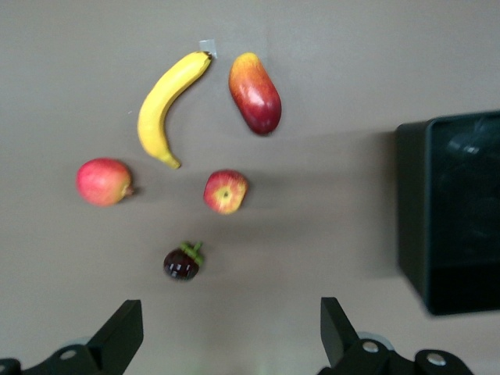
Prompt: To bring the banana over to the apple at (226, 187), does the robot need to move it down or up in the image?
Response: down

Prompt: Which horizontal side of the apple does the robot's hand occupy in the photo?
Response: right

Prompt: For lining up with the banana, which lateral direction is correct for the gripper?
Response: left

